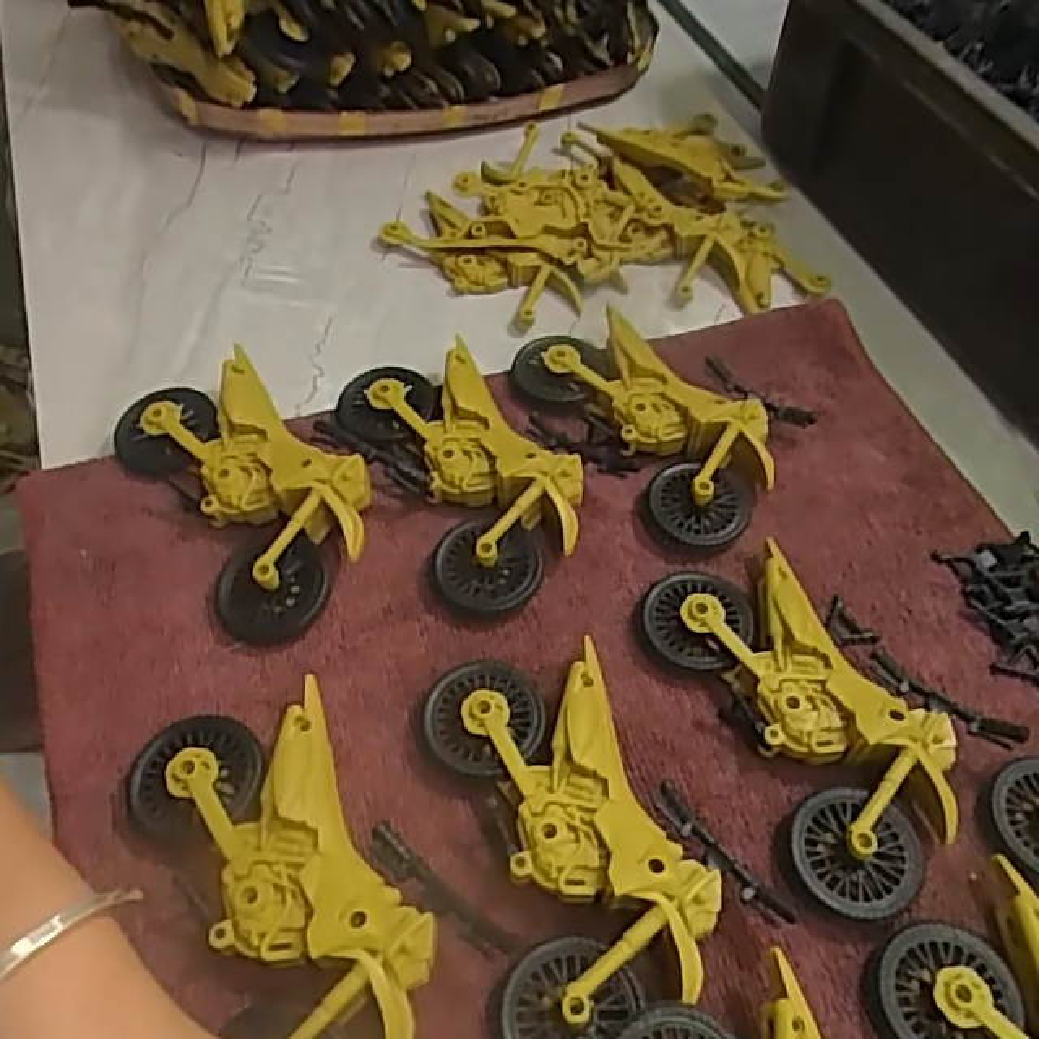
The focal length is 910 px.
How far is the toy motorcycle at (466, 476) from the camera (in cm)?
33.4
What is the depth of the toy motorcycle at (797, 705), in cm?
28.3
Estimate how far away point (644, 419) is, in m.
0.342
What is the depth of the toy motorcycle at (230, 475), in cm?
32.1
